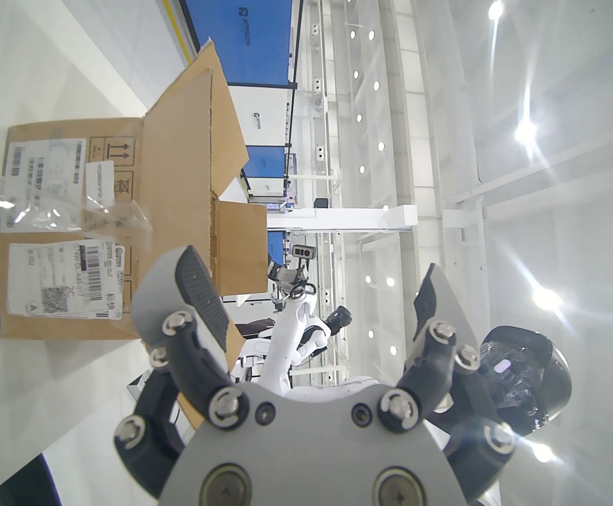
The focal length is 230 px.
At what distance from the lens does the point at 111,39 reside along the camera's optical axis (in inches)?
44.26

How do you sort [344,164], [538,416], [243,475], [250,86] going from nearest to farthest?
1. [243,475]
2. [538,416]
3. [250,86]
4. [344,164]

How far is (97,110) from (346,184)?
7043 mm

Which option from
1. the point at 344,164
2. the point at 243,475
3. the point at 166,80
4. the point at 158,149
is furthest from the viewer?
the point at 344,164

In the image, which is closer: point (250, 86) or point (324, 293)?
point (250, 86)

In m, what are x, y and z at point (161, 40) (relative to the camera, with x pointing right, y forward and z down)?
(-1.193, 1.651, -1.669)

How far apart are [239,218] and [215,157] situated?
171mm

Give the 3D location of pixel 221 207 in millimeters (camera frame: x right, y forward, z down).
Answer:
(-212, 532, -106)

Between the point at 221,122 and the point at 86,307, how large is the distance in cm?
31.4

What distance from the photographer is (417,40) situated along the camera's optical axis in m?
5.173

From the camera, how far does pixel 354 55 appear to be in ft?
21.529

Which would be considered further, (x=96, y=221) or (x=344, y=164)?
(x=344, y=164)

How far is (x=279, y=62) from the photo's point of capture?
2347mm

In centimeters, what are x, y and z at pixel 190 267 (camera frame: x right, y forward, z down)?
(-5.2, 9.7, 0.6)

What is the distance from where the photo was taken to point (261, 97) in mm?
2839

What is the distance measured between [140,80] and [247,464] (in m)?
2.171

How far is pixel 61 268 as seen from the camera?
218 mm

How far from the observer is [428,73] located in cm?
521.6

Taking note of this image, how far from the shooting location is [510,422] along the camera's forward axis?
0.380 m

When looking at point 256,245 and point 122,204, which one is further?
point 256,245

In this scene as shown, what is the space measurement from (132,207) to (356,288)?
7.222 meters

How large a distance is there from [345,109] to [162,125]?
799.6cm

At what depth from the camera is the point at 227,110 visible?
35.9cm
